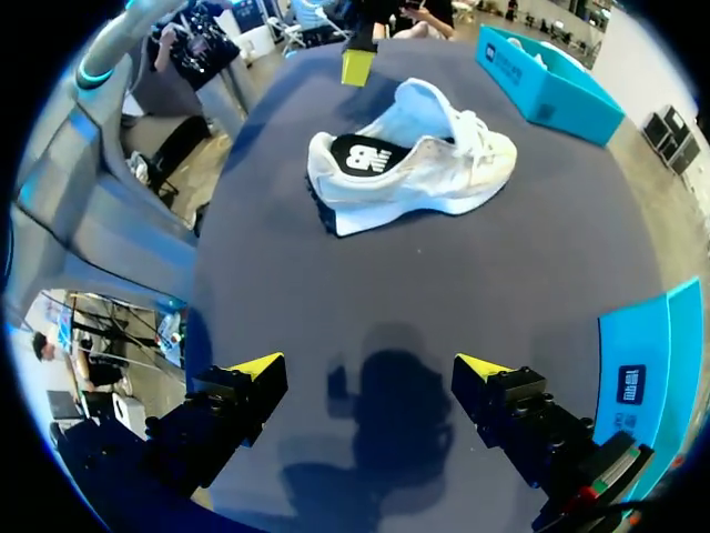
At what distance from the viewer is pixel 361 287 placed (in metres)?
0.273

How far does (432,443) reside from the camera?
8.27 inches

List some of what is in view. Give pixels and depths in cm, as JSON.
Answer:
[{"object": "dark insole", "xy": [362, 157], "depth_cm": 23.5}, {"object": "tongue", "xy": [432, 109], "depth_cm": 19.2}]

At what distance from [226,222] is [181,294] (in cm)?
47.3

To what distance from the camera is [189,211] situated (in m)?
1.392

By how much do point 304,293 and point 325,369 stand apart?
0.310 feet

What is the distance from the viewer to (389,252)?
0.926 ft

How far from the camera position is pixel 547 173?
0.968 feet

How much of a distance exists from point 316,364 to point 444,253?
0.661 ft

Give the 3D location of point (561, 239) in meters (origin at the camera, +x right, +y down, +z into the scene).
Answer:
(0.287, -0.051, 0.261)

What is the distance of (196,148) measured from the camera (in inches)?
66.21

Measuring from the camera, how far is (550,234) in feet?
0.869

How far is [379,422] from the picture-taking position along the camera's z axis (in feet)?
0.739

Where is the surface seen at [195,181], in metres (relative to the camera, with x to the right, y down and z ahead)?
(-1.510, -0.791, 1.490)

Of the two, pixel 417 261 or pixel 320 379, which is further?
pixel 417 261

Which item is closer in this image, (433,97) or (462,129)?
(433,97)

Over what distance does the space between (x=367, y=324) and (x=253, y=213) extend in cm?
24.4

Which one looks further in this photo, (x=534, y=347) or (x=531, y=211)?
(x=531, y=211)
